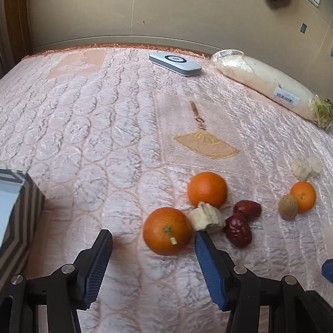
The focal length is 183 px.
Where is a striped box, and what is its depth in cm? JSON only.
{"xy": [16, 220], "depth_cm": 9.1}
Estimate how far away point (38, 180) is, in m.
0.142
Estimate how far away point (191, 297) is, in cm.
11.2
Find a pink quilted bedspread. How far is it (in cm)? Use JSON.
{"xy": [96, 131], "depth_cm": 17.9}
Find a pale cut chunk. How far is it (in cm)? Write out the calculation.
Pixel: (207, 218)
Endpoints: (204, 203), (207, 228)
Size in pixels = √((207 - 204)² + (228 - 203)²) = 25 px
Real size ≈ 1.7 cm
Distance = focal length × real size / size in pixels = 183 × 1.7 / 25 = 12.4 cm
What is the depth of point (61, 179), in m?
0.146
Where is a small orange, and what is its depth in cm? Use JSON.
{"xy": [303, 196], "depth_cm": 14.2}
